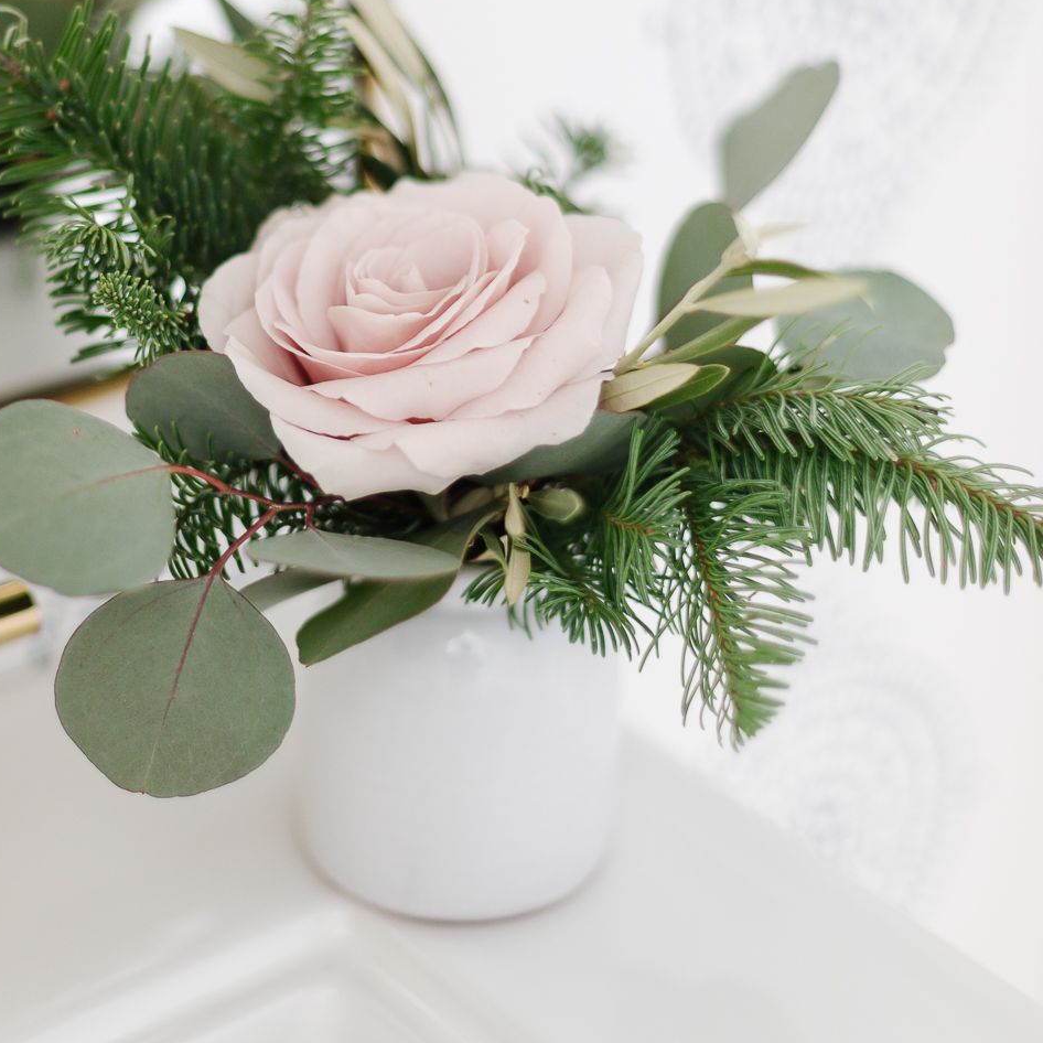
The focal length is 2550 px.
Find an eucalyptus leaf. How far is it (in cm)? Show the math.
Pixel: (176, 688)
Edge pixels: (55, 701), (292, 674)
Size in pixels = sqrt((292 - 55)^2 + (701 - 674)^2) = 239 px
True size: about 5.5 cm
Distance = focal length * true size / size in pixels = 2550 * 5.5 / 239 = 58.7 cm
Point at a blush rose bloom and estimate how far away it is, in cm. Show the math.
Pixel: (425, 326)
Edge pixels: (214, 351), (631, 299)
Size in pixels = sqrt((631 - 214)^2 + (351 - 299)^2) = 420 px
True size: about 10.1 cm
Distance = focal length * true size / size in pixels = 2550 * 10.1 / 420 = 61.3 cm
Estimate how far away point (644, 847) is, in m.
0.733
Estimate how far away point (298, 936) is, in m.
0.696
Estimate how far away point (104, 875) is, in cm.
71.7
